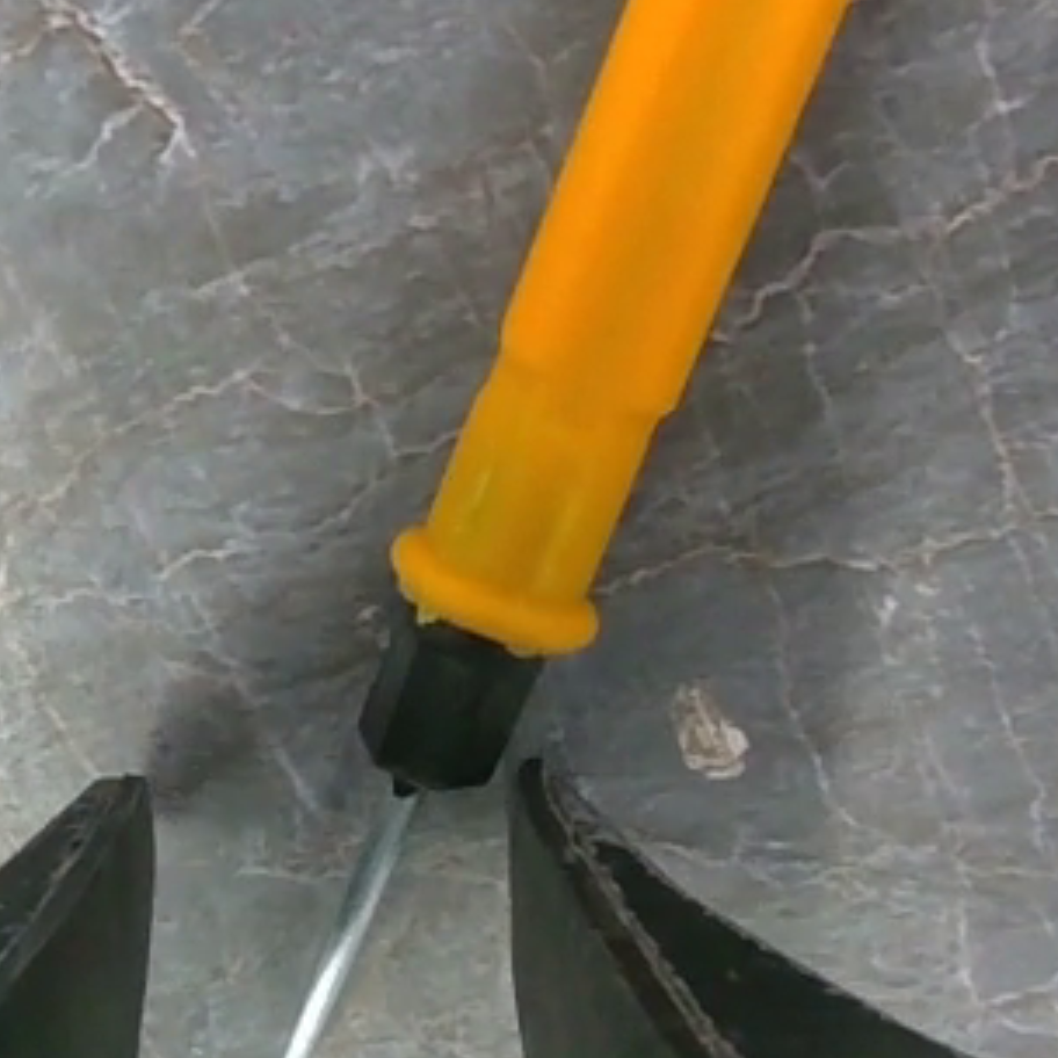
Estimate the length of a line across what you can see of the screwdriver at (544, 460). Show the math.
Actual size ~ 1.5 cm
Edge pixels: (464, 428), (628, 495)
Apparent size = sqrt((628 - 464)**2 + (495 - 428)**2) = 177 px
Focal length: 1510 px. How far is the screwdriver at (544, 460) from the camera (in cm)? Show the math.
Depth = focal length * actual size / apparent size = 1510 * 1.5 / 177 = 12.8 cm
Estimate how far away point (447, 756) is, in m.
0.141
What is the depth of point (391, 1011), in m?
0.163
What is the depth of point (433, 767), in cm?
14.2
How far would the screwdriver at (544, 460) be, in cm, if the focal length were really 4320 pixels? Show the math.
Depth = focal length * actual size / apparent size = 4320 * 1.5 / 177 = 36.6 cm
